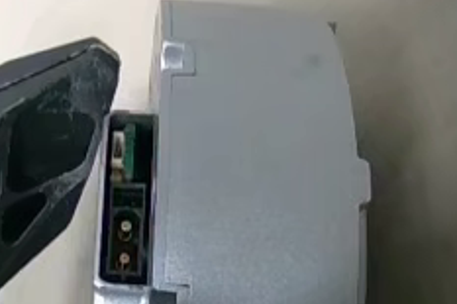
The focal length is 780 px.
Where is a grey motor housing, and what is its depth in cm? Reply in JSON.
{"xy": [252, 261], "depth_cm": 9.0}
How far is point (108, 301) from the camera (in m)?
0.103
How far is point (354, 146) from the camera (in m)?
0.095
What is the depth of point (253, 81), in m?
0.099
